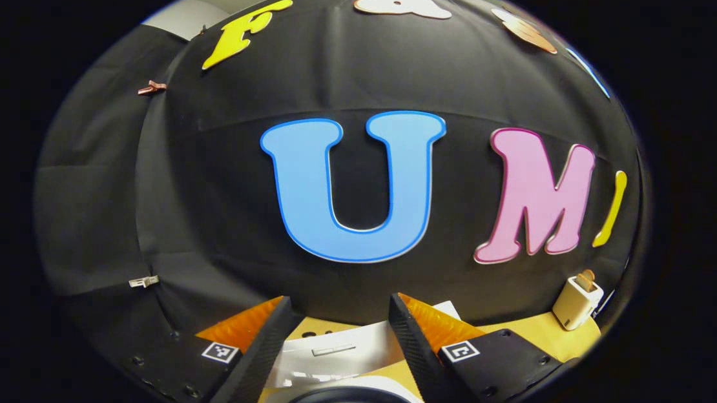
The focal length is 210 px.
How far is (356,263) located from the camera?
0.407 metres

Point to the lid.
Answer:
(328, 352)

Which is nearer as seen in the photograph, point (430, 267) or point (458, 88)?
point (458, 88)

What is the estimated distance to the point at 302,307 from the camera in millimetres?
512

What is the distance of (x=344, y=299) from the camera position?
46.4 centimetres

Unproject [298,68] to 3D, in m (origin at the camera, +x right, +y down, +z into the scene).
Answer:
(-0.115, -0.320, 0.336)

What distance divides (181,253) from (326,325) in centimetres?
53.6

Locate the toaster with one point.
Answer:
[576,294]

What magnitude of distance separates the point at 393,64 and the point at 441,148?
204 mm

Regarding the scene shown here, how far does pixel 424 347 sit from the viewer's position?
74 mm

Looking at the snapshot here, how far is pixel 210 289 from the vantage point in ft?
1.568

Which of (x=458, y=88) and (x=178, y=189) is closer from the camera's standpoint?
(x=458, y=88)

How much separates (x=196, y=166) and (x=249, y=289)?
0.433m

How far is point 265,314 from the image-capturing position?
4.33 inches

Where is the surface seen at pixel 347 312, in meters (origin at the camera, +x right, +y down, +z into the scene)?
(-0.023, 0.345, 0.490)

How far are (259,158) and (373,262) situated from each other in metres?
0.337

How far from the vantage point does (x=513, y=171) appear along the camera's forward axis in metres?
0.306

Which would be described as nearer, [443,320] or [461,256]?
[443,320]

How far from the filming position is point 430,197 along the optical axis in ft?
1.146
